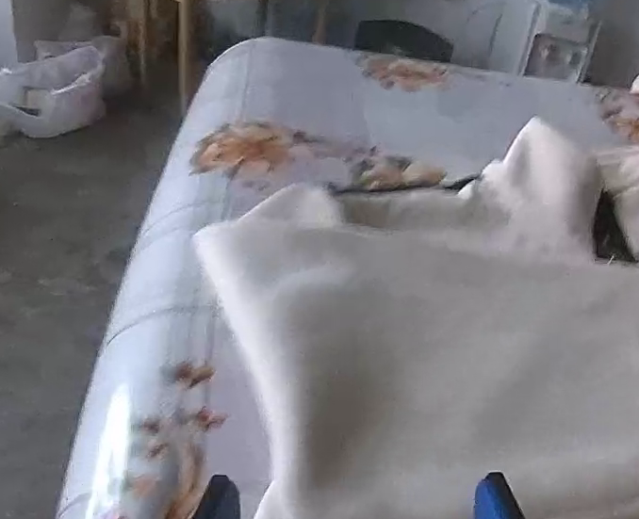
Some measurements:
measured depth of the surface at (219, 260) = 29.6 cm
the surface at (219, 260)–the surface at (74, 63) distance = 139.4 cm
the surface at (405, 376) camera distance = 25.9 cm
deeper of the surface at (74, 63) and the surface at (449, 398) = The surface at (74, 63)
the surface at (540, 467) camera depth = 22.4 cm
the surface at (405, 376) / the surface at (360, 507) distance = 7.3 cm
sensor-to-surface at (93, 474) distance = 22.6 cm
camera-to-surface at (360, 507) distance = 20.3 cm
